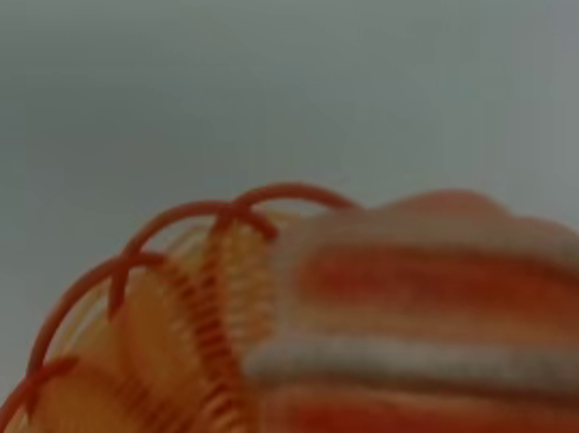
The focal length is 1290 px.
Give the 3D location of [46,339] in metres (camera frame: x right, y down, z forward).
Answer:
(-0.055, 0.028, 0.293)

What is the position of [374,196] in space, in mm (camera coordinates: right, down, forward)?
(21, -5, 332)

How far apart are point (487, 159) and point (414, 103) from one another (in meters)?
0.024

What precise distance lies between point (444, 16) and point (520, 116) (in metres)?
0.035

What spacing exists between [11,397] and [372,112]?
12.1 centimetres

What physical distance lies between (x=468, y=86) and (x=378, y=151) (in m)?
0.033

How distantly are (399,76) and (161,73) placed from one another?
6.4 centimetres

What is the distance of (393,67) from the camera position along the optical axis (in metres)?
0.348

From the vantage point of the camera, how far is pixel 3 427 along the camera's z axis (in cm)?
27.9

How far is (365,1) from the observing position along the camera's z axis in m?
0.355

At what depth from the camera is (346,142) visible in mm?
336

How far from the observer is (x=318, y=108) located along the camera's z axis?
1.109 ft

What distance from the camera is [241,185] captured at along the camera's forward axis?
0.324 meters

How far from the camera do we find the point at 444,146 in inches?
13.48

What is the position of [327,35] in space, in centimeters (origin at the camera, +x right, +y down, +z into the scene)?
(1.0, -4.8, 34.8)

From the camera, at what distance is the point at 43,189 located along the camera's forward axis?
31.2 cm

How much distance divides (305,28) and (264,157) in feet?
0.134

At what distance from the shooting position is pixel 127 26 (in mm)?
335
